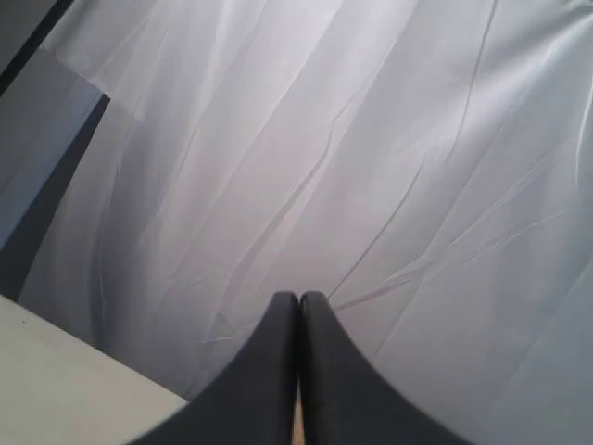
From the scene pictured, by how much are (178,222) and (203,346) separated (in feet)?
0.804

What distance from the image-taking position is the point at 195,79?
0.845m

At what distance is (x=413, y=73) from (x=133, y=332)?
2.414 ft

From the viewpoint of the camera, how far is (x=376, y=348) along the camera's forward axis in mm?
882

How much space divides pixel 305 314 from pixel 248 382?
0.028 meters

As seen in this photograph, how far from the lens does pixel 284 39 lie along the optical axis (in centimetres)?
83.3

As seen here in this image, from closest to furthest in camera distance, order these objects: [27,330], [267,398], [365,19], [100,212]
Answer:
1. [267,398]
2. [27,330]
3. [365,19]
4. [100,212]

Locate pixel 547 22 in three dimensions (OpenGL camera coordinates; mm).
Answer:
(457, 325, -837)

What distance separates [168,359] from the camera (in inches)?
35.24

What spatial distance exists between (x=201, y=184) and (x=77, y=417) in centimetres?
43.4

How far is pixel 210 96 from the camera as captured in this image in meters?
0.846

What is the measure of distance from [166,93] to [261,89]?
180 mm

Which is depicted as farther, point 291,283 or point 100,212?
point 100,212

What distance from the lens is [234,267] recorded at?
0.870 meters

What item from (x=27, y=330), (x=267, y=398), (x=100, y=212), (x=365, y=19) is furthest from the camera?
(x=100, y=212)

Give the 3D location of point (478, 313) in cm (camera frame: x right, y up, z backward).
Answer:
(35.1, -21.5, -88.3)

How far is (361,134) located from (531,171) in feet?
1.071

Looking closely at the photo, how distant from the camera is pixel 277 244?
34.03 inches

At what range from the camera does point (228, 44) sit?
2.737 feet

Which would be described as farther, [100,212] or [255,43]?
[100,212]

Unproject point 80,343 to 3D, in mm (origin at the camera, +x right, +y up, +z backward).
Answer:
(-324, -213, -693)

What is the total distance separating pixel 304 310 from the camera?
104 mm

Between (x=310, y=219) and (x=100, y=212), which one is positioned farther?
(x=100, y=212)
